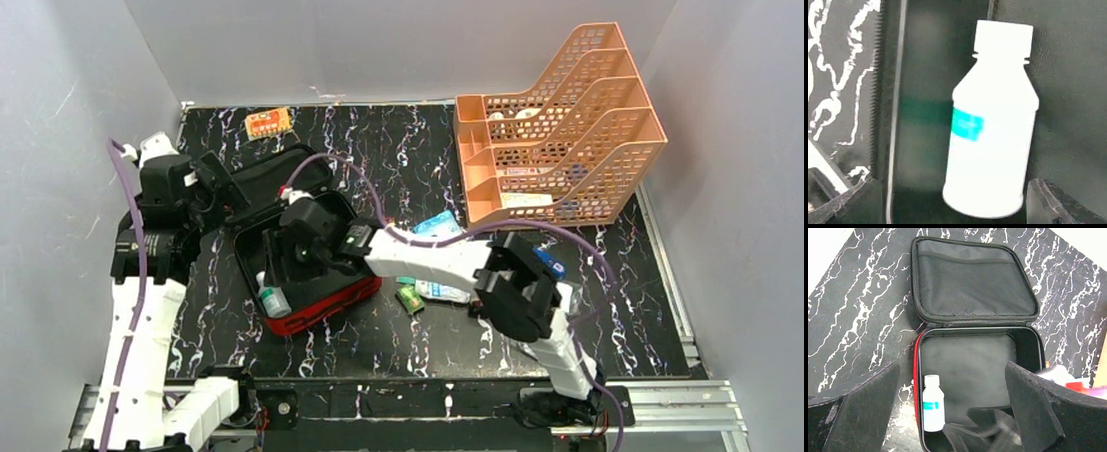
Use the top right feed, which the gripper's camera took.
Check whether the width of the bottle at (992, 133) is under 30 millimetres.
Nope.
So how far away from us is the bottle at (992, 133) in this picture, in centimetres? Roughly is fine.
About 20 centimetres.
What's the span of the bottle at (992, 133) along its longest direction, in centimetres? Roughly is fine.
around 10 centimetres
